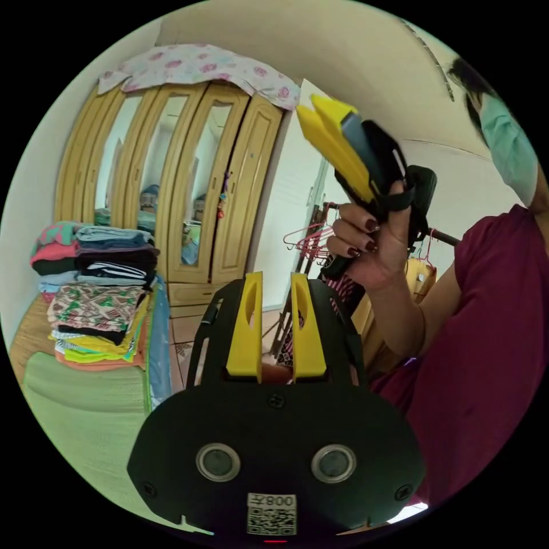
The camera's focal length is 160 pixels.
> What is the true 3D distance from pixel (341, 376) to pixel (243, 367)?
43 mm
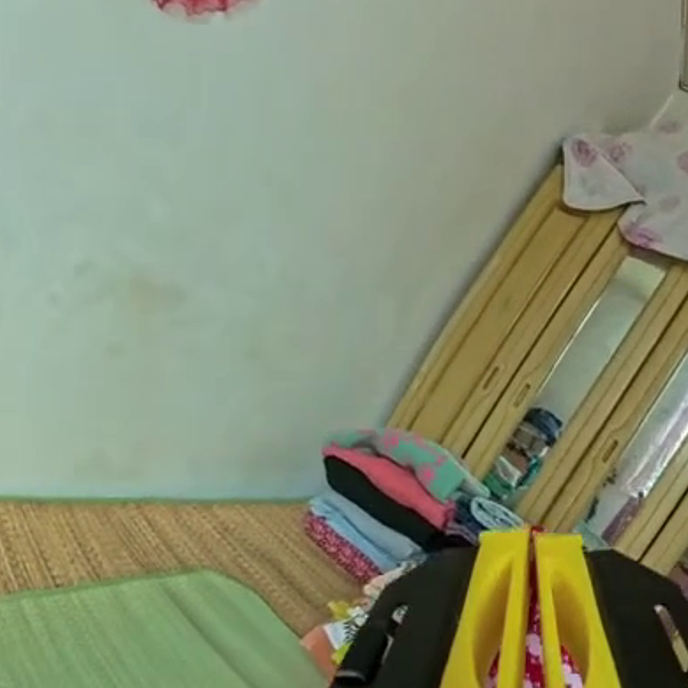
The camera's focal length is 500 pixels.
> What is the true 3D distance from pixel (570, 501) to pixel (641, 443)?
468 mm
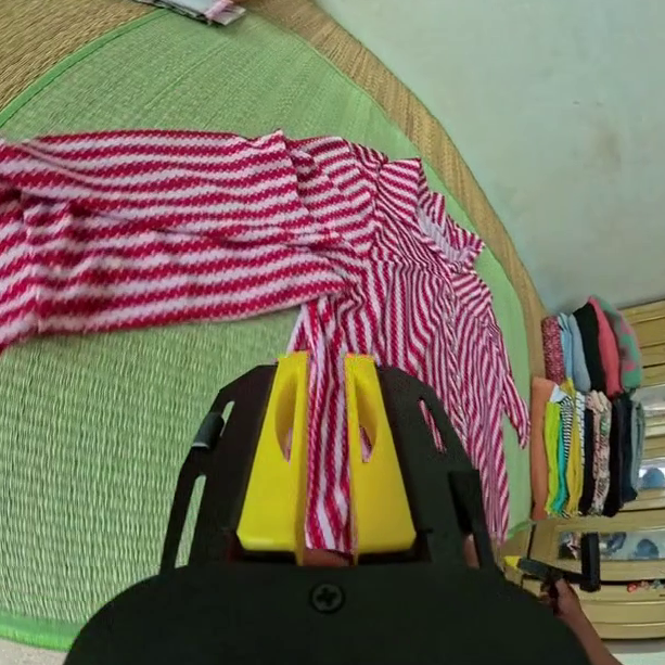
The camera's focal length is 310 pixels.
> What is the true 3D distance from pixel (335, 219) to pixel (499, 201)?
1218 mm
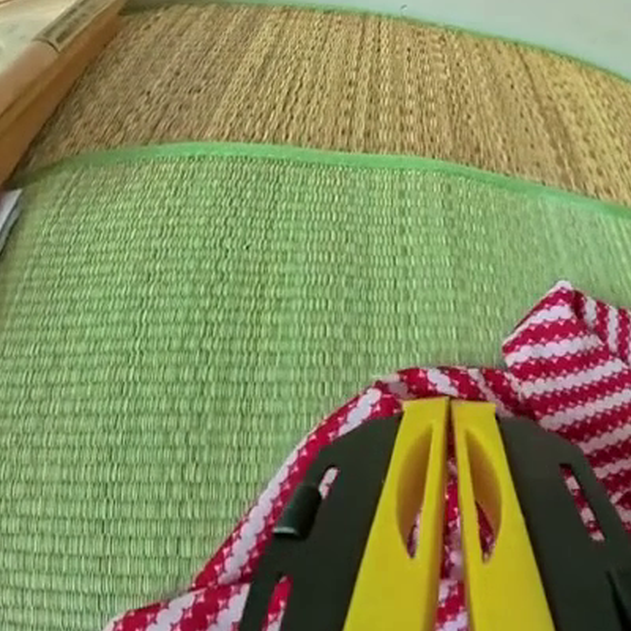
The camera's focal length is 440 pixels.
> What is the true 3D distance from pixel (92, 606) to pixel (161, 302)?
204 mm
